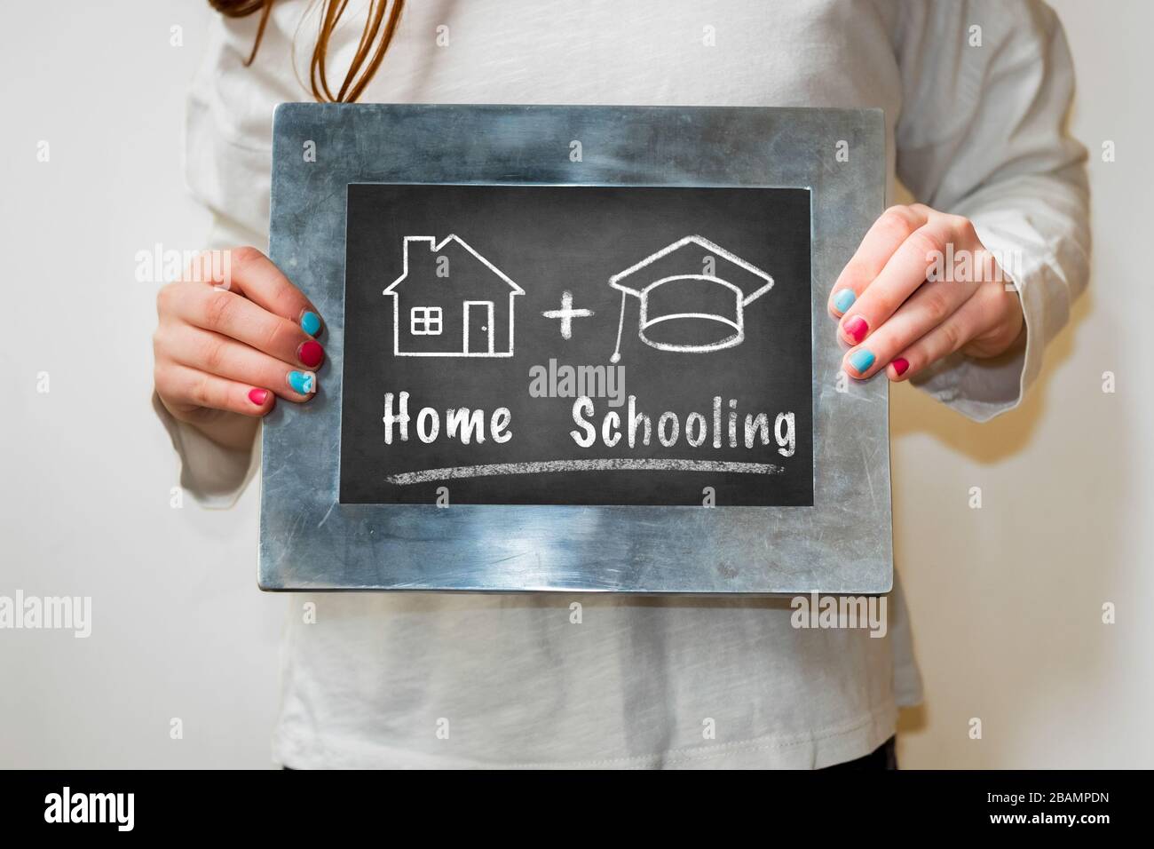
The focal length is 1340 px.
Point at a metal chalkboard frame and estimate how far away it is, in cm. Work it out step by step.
Location: (576, 534)
Edges: (327, 349), (885, 381)
Span in pixels = sqrt((885 - 327)^2 + (381 - 349)^2) = 559 px
Actual span ≈ 22.9 cm
Distance = focal length * actual span / span in pixels = 1340 * 22.9 / 559 = 54.9 cm
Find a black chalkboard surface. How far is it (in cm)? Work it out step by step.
Location: (575, 346)
Edges: (346, 343), (810, 346)
Span in pixels = sqrt((810 - 346)^2 + (346 - 343)^2) = 464 px
Actual span ≈ 19.1 cm
Distance = focal length * actual span / span in pixels = 1340 * 19.1 / 464 = 55.2 cm
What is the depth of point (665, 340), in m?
0.55
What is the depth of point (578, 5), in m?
0.61
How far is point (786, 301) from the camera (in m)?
0.55
